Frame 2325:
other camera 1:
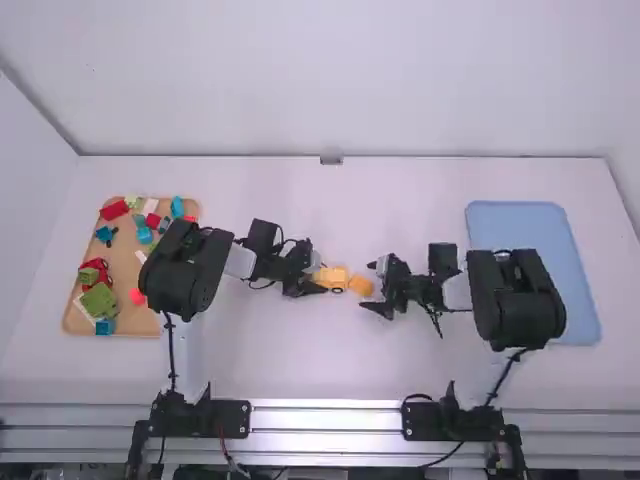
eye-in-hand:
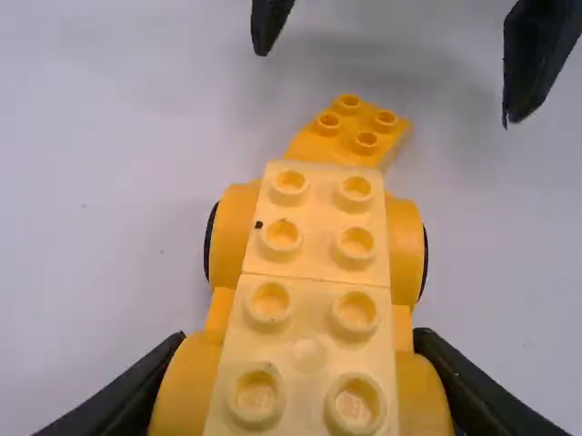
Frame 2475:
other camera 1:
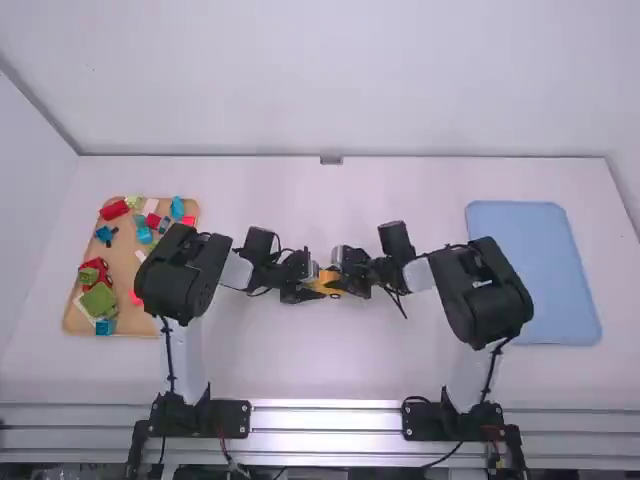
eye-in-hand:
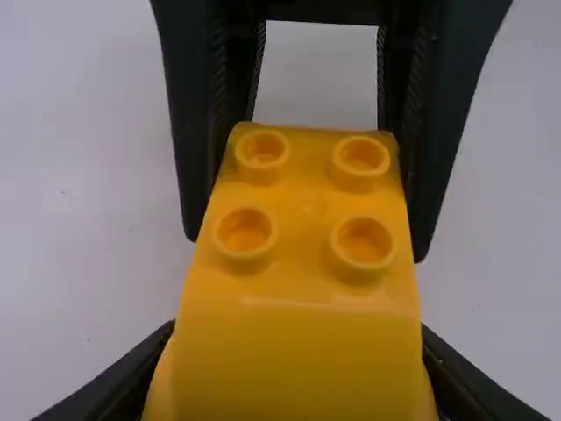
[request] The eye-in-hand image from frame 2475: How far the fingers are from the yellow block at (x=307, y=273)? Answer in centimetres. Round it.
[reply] 5 cm.
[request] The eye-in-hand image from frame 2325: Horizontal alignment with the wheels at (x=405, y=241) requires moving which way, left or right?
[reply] right
